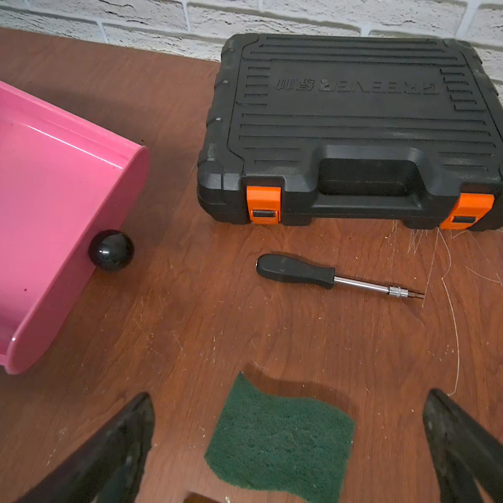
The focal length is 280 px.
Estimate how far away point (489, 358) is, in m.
0.29
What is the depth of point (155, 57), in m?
0.51
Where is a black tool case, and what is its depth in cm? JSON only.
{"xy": [369, 124], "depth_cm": 32.0}
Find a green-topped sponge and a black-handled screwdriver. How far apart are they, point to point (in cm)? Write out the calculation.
Green-topped sponge: at (280, 444), depth ~ 23.2 cm
Black-handled screwdriver: at (286, 269), depth ~ 30.3 cm
Offset across the image ~ 12.9 cm
Depth offset = 30.3 - 23.2 = 7.1 cm
Straight-line distance = sqrt(offset across the image**2 + depth offset**2) = sqrt(12.9**2 + 7.1**2) = 14.7 cm
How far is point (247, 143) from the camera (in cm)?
30.2
